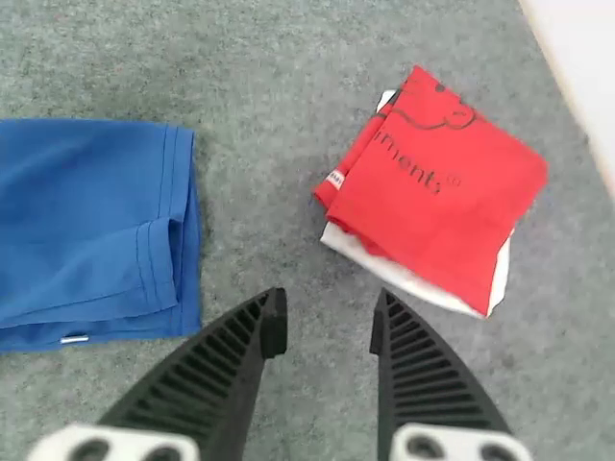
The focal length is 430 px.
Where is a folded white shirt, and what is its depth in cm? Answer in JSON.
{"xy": [408, 277], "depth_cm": 34.3}
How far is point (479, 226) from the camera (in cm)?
35.1
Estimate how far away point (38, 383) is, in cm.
26.1
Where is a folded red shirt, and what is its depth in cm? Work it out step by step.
Location: (436, 187)
Edge pixels: (360, 134), (504, 240)
Size in the image = √((504 - 360)² + (240 - 134)²) = 179 px
Physical size ≈ 14.5 cm
Distance = focal length · physical size / size in the image = 430 · 14.5 / 179 = 34.8 cm
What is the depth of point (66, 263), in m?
0.269
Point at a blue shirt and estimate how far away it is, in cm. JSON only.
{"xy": [86, 222], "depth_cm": 27.5}
